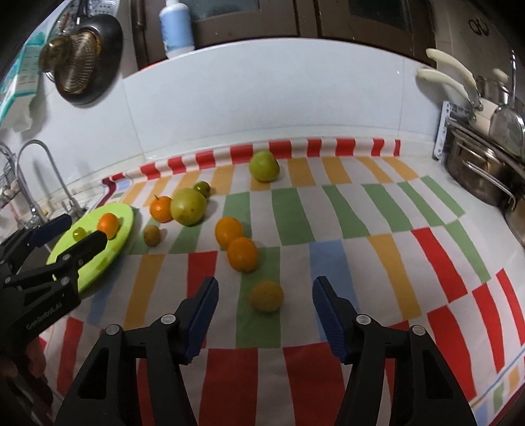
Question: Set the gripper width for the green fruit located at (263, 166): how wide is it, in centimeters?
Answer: 4.7cm

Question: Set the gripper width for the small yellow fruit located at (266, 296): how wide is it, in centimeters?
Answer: 2.7cm

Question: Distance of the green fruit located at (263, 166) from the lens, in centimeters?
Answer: 29.9cm

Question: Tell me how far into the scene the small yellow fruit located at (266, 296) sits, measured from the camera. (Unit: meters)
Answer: 0.156m

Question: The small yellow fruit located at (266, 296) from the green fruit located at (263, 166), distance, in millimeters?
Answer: 206mm

